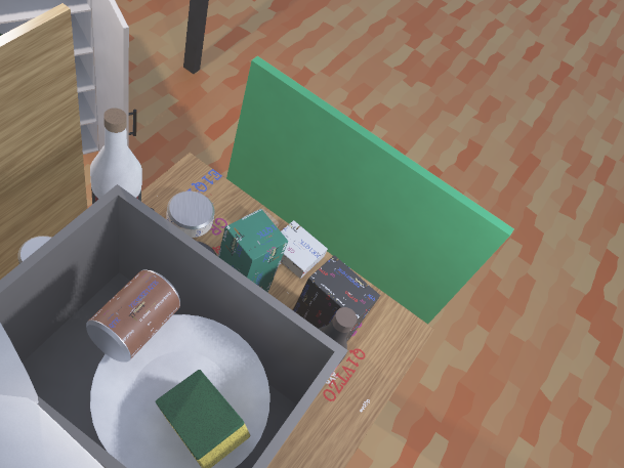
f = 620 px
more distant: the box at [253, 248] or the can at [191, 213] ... the can
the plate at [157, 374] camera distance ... 84.1cm
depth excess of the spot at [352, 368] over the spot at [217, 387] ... 20.5cm
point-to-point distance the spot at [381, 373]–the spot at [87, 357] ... 48.4cm
